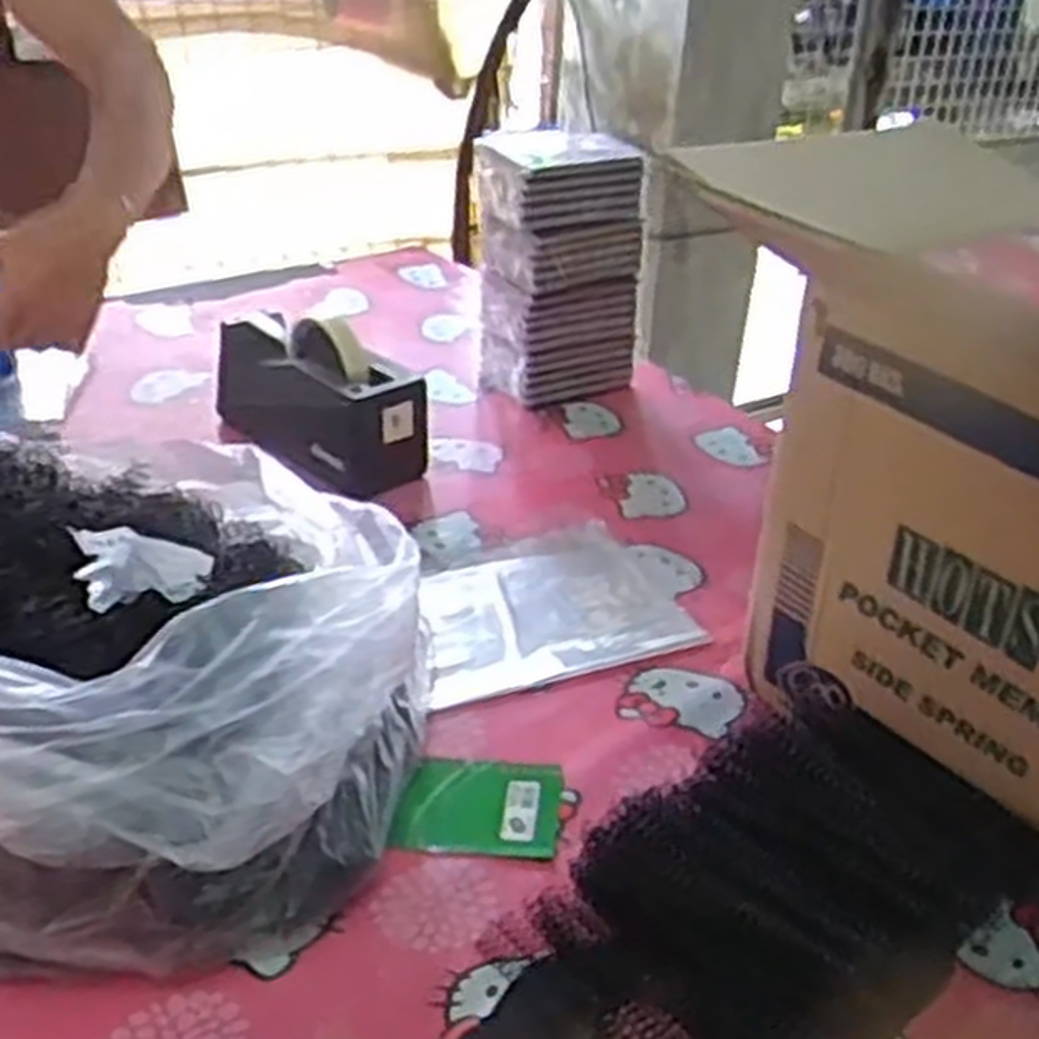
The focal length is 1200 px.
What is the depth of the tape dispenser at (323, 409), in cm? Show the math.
Edge pixels: (219, 338), (427, 466)
True size ~ 20.7 cm
Apparent size = sqrt((427 - 219)**2 + (466 - 338)**2) = 244 px
Distance from the camera = focal length * true size / apparent size = 1200 * 20.7 / 244 = 101.8 cm
